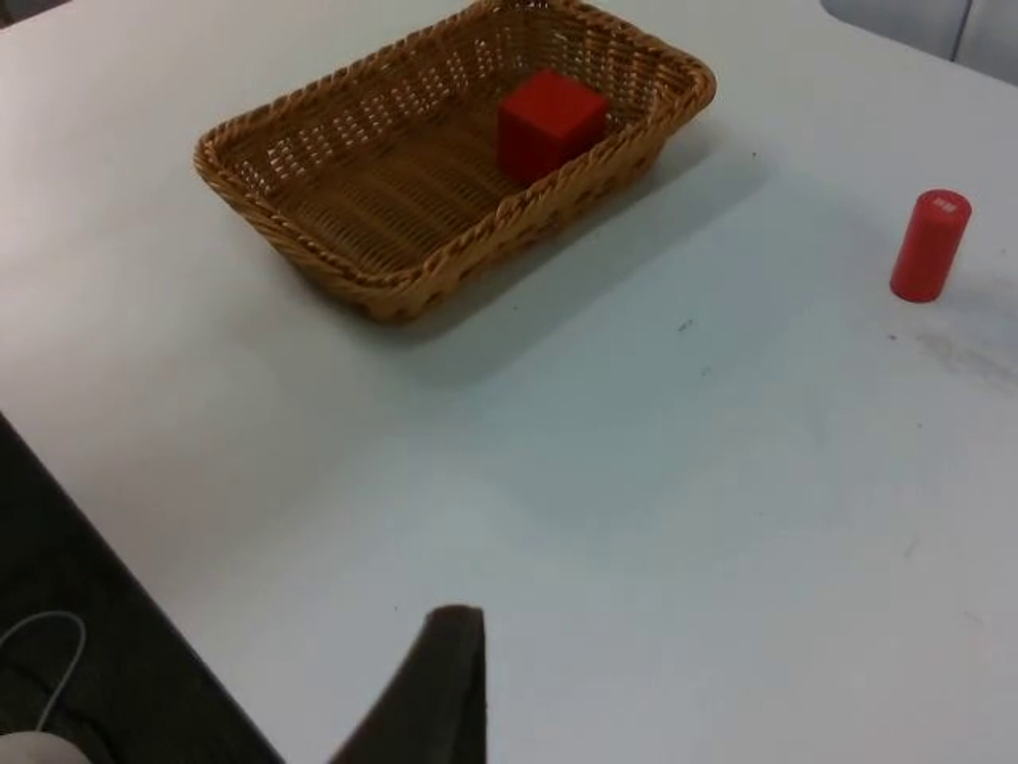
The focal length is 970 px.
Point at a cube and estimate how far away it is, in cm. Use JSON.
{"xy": [549, 121], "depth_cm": 58.5}
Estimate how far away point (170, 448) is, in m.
0.52
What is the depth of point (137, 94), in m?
0.75
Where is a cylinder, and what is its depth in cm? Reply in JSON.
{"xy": [931, 245], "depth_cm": 53.1}
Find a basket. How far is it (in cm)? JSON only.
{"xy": [368, 287], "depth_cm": 50.6}
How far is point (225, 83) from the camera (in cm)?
75.5
